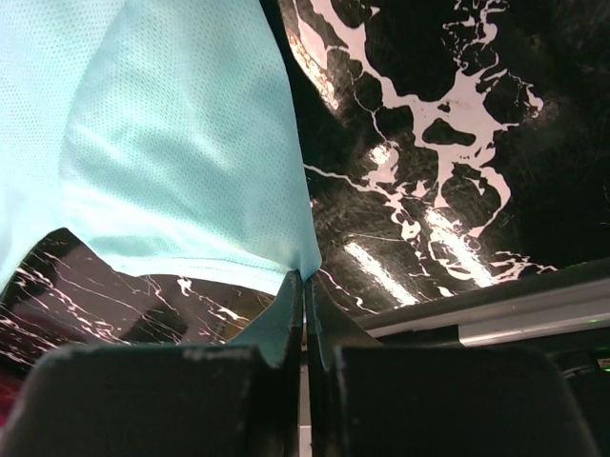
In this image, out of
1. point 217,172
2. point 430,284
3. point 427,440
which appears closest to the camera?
point 427,440

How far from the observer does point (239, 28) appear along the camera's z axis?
11.8 centimetres

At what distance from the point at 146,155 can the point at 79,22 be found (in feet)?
0.17

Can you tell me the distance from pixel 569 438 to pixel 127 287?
289 mm

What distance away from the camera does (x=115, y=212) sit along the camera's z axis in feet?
0.61

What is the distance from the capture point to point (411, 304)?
0.21m

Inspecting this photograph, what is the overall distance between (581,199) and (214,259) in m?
0.16

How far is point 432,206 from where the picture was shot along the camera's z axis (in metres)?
0.16

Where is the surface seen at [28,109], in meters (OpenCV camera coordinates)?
(-0.124, -0.054, 0.163)

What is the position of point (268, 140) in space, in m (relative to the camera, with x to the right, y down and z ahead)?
(-0.015, -0.035, 0.141)

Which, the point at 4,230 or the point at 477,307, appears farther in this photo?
the point at 4,230

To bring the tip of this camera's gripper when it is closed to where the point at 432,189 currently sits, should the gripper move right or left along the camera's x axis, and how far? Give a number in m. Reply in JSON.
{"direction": "right", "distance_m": 0.052}

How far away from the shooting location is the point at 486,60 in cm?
11.1

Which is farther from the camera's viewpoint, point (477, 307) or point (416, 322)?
point (416, 322)

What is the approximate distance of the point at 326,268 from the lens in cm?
20.4

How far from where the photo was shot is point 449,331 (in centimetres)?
23.1

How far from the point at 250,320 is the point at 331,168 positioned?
6.09 inches

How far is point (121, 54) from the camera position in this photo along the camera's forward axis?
13.2cm

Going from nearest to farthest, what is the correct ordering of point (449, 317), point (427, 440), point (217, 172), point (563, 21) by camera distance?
point (427, 440)
point (563, 21)
point (217, 172)
point (449, 317)

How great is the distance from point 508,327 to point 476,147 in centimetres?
12.4

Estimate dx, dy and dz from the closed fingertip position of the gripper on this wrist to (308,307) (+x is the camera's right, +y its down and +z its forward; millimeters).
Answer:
(2, 2, -42)

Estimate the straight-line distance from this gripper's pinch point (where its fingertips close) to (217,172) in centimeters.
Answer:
5.7

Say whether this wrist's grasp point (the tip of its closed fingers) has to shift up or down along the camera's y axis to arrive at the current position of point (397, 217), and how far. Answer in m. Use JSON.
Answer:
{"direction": "up", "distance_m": 0.026}

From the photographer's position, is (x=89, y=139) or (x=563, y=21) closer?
(x=563, y=21)

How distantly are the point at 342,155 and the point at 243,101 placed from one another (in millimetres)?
43

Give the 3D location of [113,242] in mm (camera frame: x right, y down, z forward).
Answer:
(-105, 5, 200)

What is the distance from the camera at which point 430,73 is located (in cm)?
11.8
